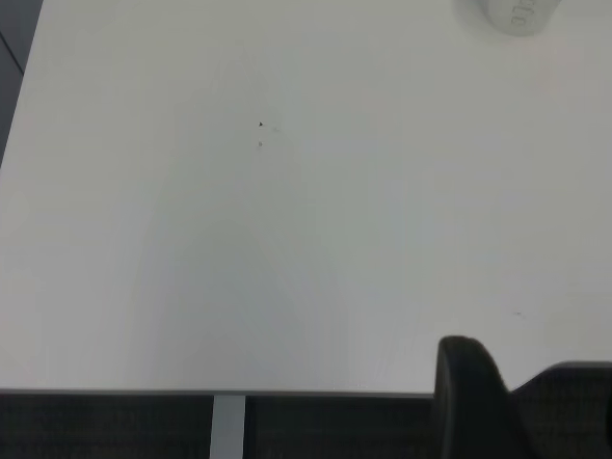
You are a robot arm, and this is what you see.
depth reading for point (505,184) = 536 millimeters
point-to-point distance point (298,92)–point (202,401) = 884 millimeters
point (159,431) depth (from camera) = 1271 millimeters
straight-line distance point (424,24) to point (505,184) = 184 millimeters
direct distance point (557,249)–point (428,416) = 855 millimeters
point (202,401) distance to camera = 1295 millimeters
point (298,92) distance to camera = 577 millimeters
